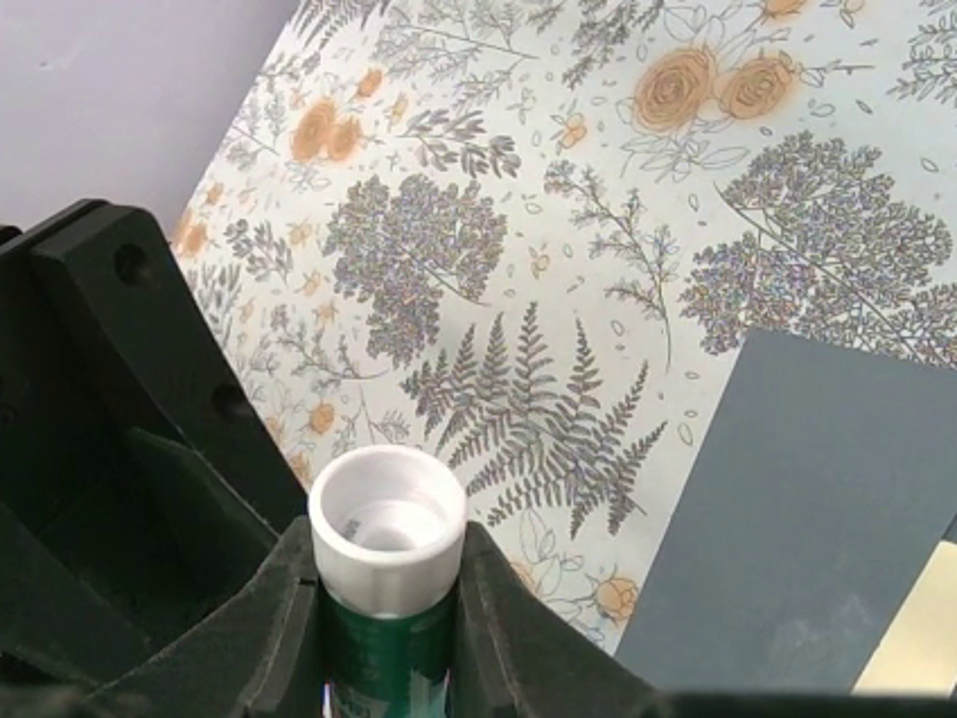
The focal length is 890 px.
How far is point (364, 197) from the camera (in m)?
0.534
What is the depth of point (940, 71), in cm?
30.5
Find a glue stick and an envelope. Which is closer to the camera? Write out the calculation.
Glue stick: at (389, 506), depth: about 11.8 cm
Envelope: at (845, 459), depth: about 29.4 cm
Depths: 11.8 < 29.4
Closer: glue stick
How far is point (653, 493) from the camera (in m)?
0.344
